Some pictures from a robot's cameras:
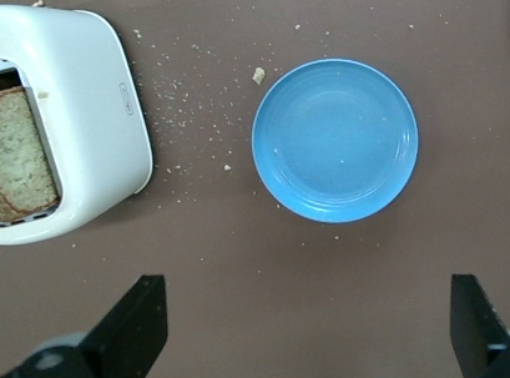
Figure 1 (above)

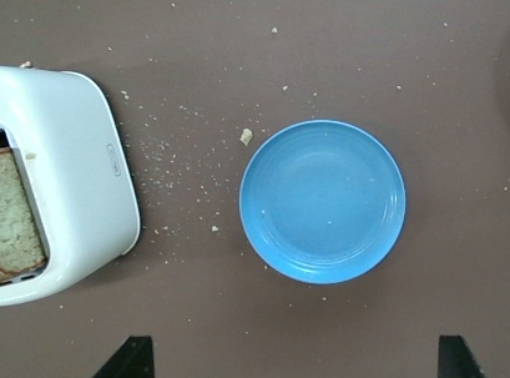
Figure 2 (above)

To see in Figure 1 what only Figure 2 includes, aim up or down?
Up

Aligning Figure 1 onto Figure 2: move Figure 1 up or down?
Down

